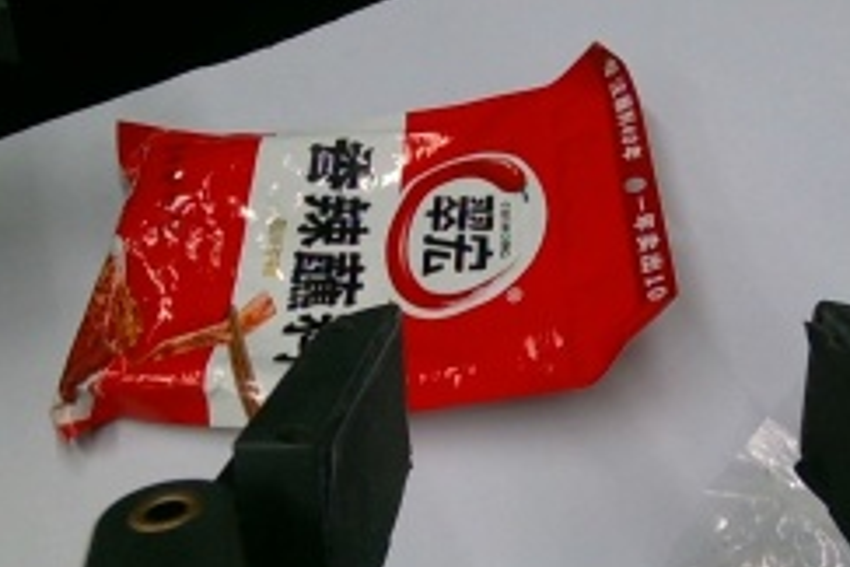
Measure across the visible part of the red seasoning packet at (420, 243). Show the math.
Real size ≈ 20.3 cm
Opposite edges: (90, 299), (659, 203)
Size in pixels = sqrt((659 - 90)^2 + (299 - 203)^2) = 577 px
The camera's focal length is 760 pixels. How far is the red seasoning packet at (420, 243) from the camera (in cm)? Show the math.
Distance from the camera = focal length * real size / size in pixels = 760 * 20.3 / 577 = 26.7 cm
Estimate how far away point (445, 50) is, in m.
0.367
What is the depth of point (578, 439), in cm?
24.4
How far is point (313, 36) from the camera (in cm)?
38.5
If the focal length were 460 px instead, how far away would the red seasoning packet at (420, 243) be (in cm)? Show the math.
Distance from the camera = focal length * real size / size in pixels = 460 * 20.3 / 577 = 16.2 cm
